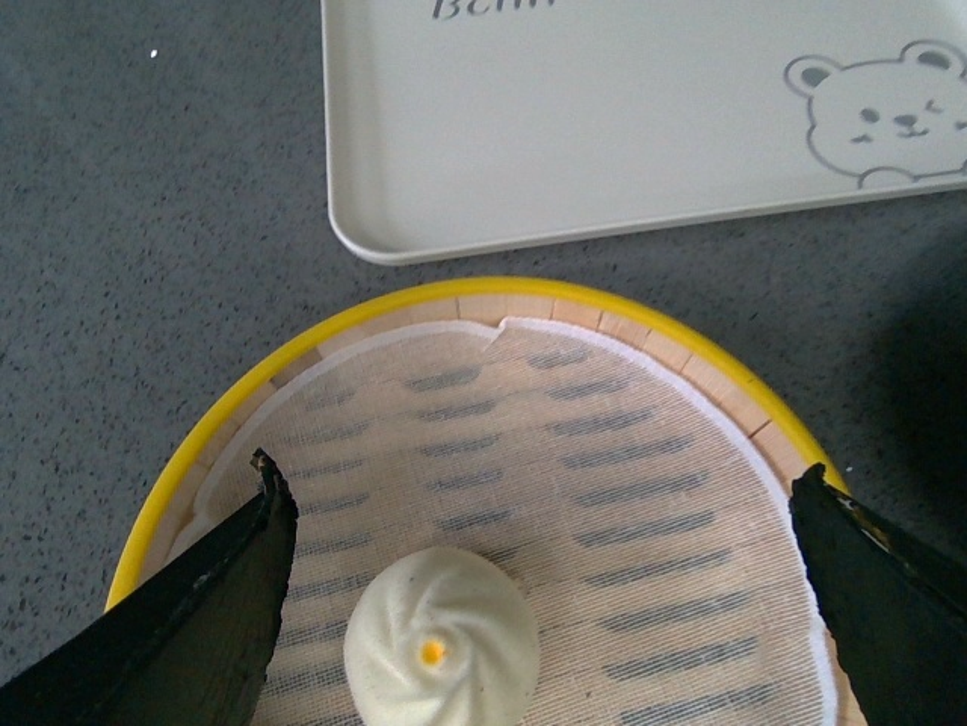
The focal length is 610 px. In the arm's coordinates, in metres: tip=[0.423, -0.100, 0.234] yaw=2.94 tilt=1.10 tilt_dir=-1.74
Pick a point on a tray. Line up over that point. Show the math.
Tray: pixel (499, 142)
Where the gripper would land: (522, 615)
Error right in the picture ≈ -0.006 m
Error up in the picture ≈ 0.248 m
Picture right, in the arm's axes = (cos(yaw), sin(yaw)) = (cos(2.94), sin(2.94)) = (-0.980, 0.200)
Picture up, in the arm's axes = (-sin(yaw), cos(yaw)) = (-0.200, -0.980)
Move = error right · picture right + error up · picture up = -0.006 · (-0.980, 0.200) + 0.248 · (-0.200, -0.980) = (-0.044, -0.244) m
Goal = tip + move = (0.423, -0.100) + (-0.044, -0.244) = (0.379, -0.344) m
Distance to move = √((-0.044)² + (-0.244)²) = 0.248 m
Already lined up (within 0.02 m)? 0.248 ≥ 0.02, so no
